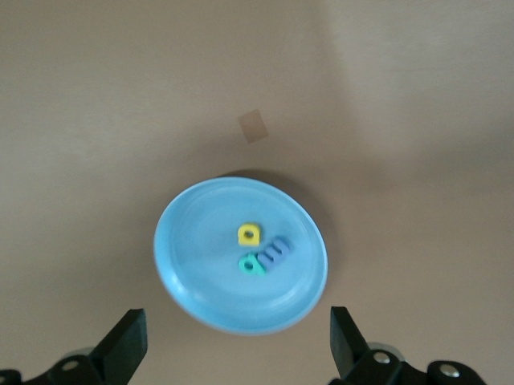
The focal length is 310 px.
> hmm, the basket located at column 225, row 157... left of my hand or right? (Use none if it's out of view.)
none
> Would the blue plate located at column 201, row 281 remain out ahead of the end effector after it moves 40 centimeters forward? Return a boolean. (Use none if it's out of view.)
False
